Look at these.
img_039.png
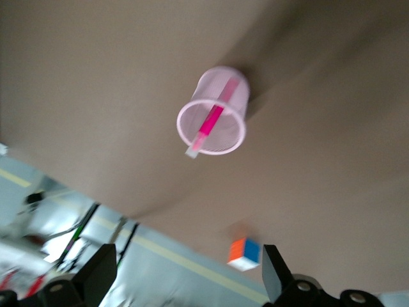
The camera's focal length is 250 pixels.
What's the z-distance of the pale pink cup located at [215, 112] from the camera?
33.9cm.
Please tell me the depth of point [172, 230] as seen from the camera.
76.0cm.
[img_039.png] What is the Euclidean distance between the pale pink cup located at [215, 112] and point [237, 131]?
4.2cm.
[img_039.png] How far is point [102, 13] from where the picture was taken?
33.6cm.
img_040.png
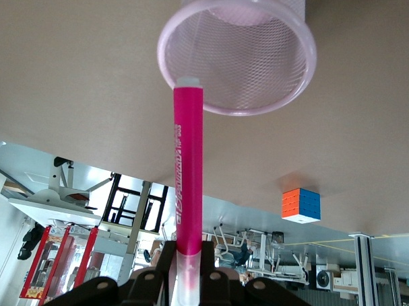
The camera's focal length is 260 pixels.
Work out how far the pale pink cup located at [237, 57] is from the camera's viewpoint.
20.0cm.
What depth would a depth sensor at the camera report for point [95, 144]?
50.2cm.
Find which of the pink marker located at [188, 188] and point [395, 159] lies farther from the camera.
Point [395, 159].
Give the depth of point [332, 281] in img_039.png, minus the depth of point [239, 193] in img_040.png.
12.2cm.
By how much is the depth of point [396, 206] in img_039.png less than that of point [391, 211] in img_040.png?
15.1cm.
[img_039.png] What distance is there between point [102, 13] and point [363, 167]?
47.9cm.
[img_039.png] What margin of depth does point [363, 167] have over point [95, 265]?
30.8cm.
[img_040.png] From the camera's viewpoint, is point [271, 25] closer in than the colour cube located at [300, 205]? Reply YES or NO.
YES.
